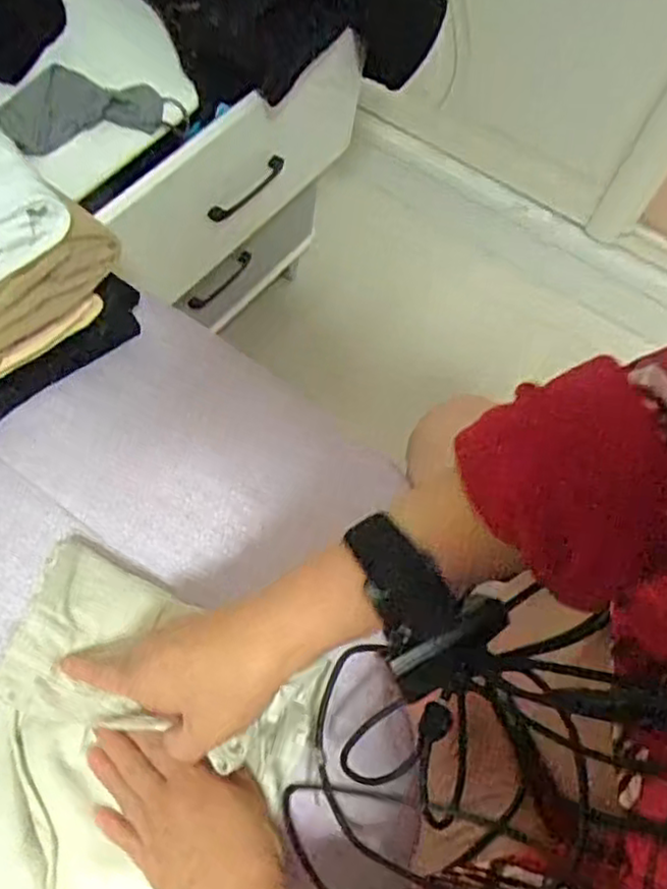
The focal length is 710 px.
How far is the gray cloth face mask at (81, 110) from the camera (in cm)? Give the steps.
Edges: (2, 131), (174, 98)
Physical size: about 17.3 cm
Apparent size = sqrt((174 - 2)^2 + (131 - 98)^2) = 175 px
Depth = focal length * physical size / apparent size = 710 * 17.3 / 175 = 70.2 cm
